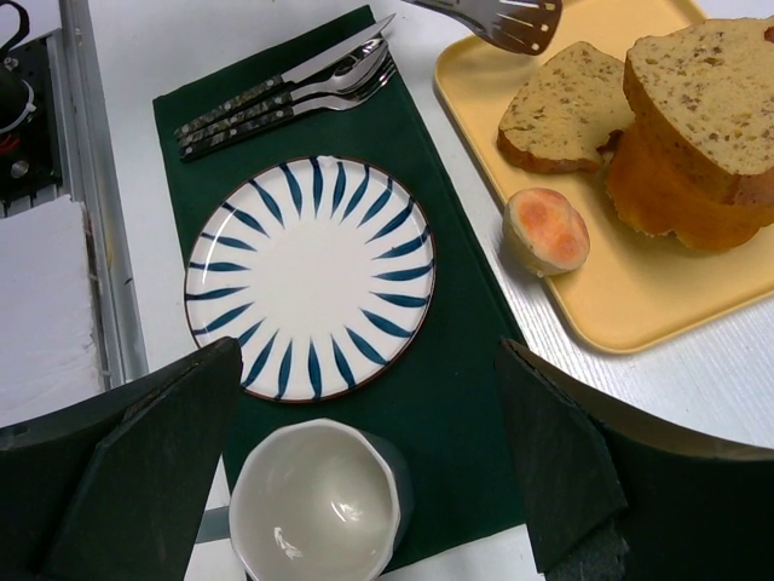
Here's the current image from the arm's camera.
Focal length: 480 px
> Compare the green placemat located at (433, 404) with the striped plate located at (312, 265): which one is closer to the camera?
The green placemat
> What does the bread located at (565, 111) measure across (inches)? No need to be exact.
3 inches
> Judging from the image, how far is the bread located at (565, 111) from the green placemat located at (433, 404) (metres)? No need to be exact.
0.25 metres
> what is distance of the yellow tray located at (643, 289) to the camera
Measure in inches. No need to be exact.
13 inches
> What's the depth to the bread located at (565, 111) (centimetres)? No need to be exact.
37 centimetres
